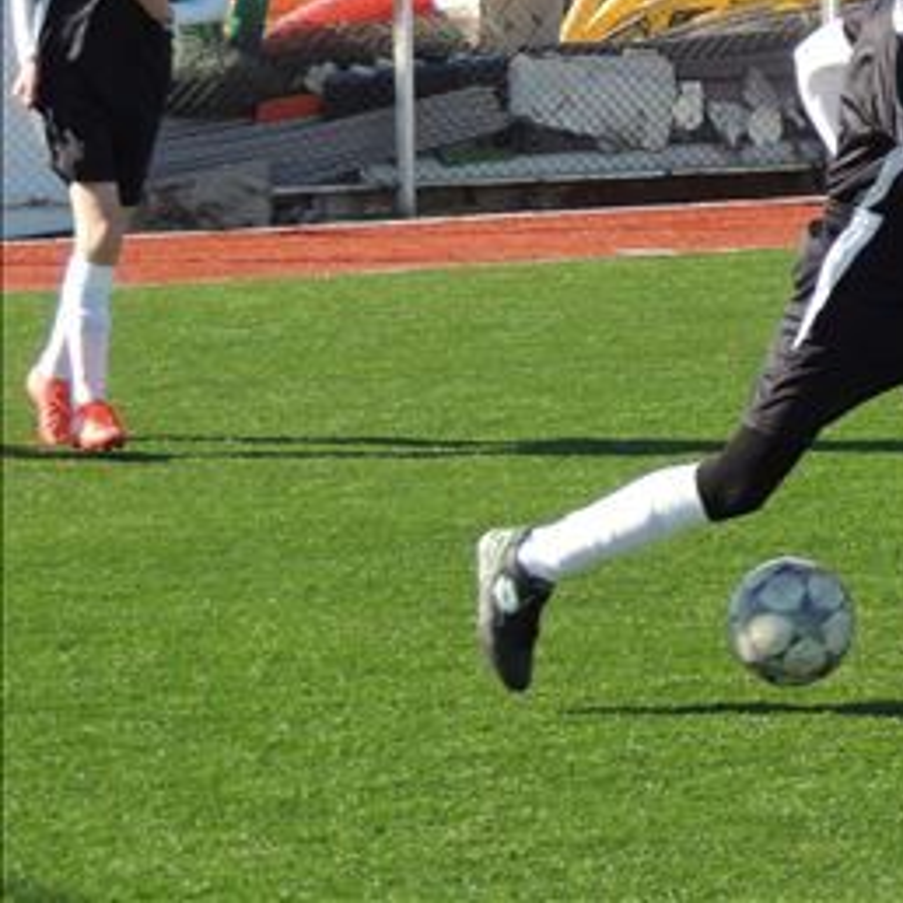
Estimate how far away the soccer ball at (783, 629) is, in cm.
1679.7
